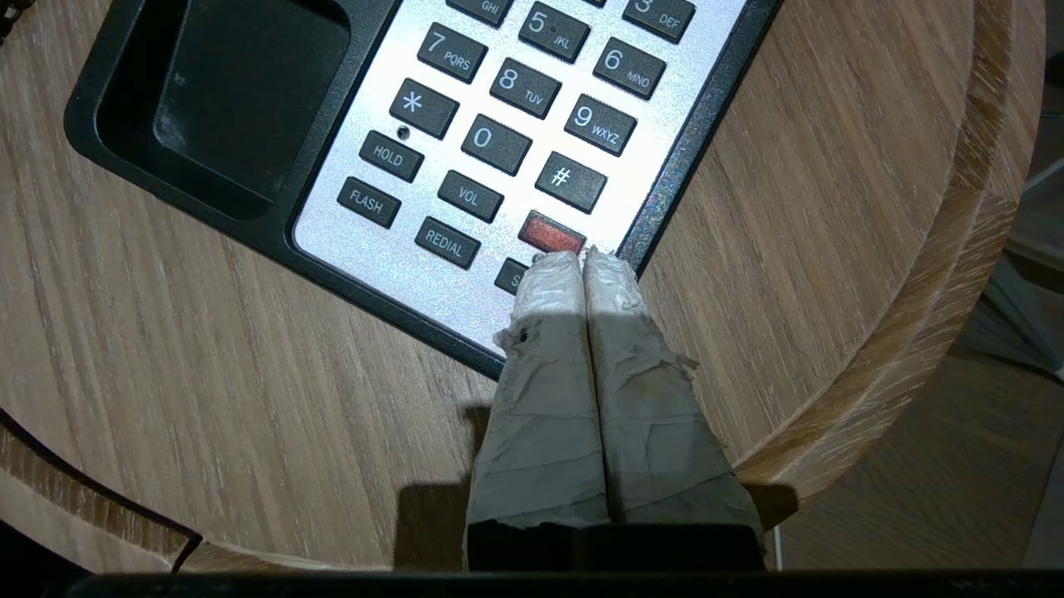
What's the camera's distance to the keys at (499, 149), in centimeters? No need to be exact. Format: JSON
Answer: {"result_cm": 13}
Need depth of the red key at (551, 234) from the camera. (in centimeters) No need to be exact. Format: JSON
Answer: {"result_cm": 13}
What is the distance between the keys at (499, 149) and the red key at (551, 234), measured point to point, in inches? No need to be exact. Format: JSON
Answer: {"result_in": 1}
